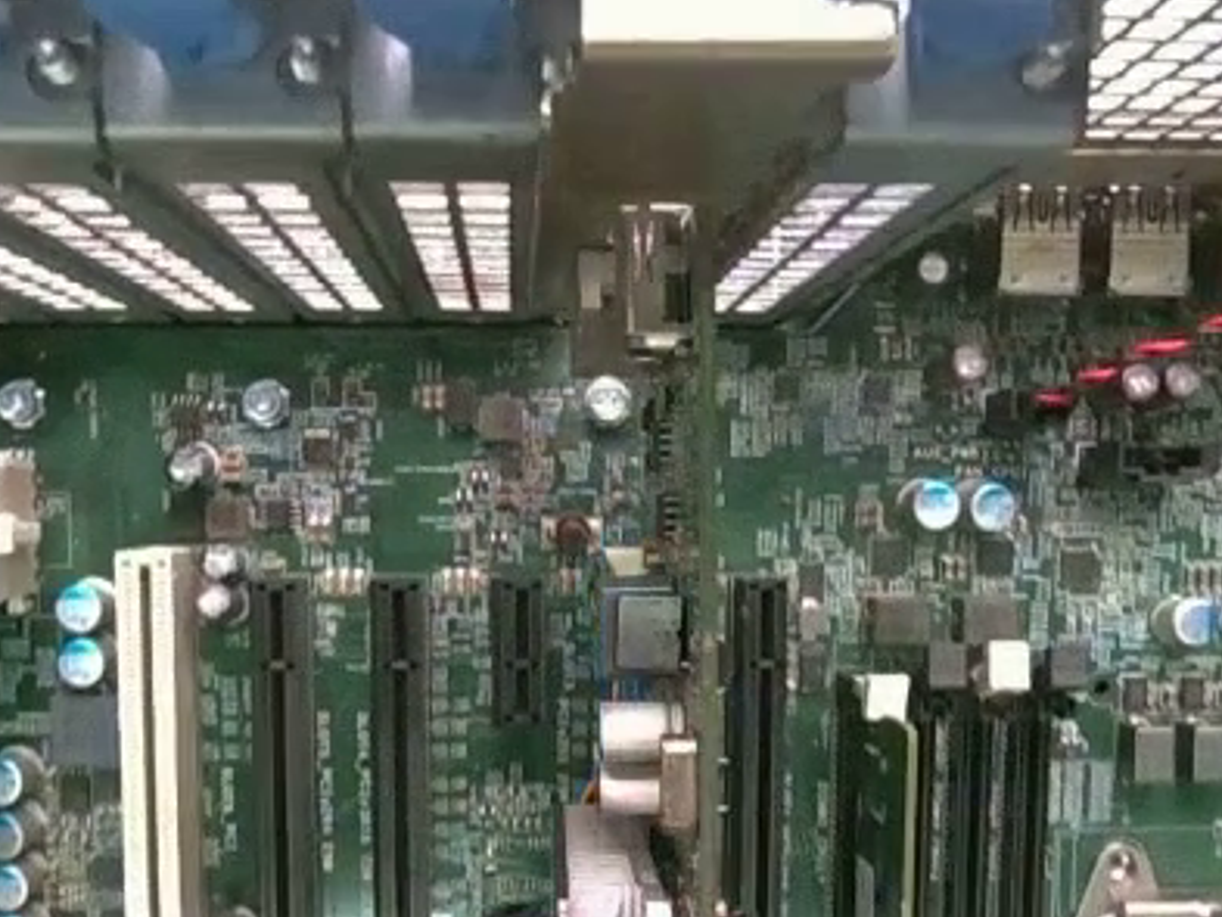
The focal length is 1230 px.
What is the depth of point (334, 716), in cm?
21.3
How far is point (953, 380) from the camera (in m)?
0.21
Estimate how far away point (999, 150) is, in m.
0.11
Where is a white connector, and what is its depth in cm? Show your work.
Pixel: (160, 573)
Endpoints: (122, 805), (200, 804)
Span in pixels = √((200 − 122)² + (805 − 804)²) = 78 px
Actual span ≈ 1.3 cm
Distance from the camera = focal length × actual span / span in pixels = 1230 × 1.3 / 78 = 20.5 cm
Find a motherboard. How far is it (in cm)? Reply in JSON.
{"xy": [1127, 595], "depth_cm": 21.5}
